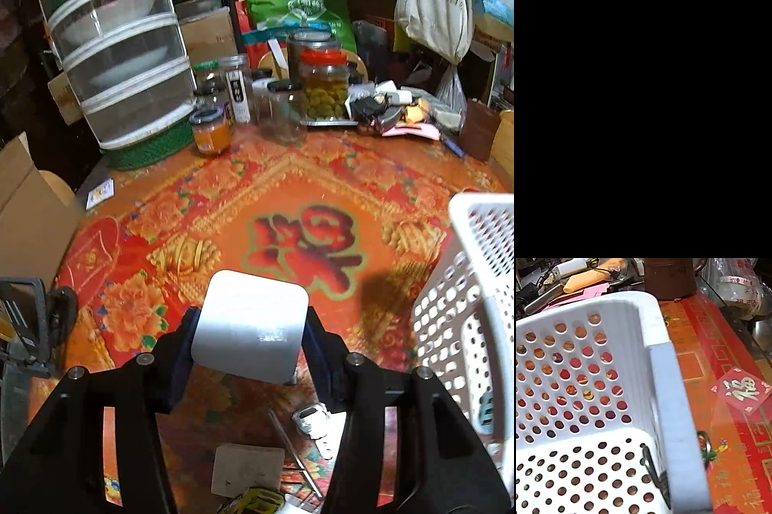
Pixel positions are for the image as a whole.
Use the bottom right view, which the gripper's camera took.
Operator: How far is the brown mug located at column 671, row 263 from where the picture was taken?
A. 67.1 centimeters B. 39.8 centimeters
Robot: B
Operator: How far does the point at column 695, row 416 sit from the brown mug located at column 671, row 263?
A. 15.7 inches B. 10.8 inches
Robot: B
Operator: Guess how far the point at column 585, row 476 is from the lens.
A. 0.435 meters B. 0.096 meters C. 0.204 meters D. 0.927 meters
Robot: C
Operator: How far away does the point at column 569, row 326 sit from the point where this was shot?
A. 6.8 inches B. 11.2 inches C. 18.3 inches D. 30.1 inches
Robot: A
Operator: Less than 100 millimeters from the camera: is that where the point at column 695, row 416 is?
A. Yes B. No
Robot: B
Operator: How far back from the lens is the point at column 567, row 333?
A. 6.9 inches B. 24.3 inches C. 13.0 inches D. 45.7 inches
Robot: A
